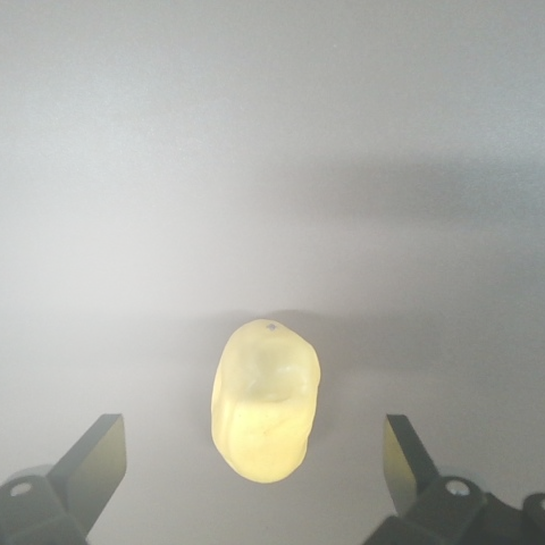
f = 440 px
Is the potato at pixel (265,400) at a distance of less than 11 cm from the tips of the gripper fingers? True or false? true
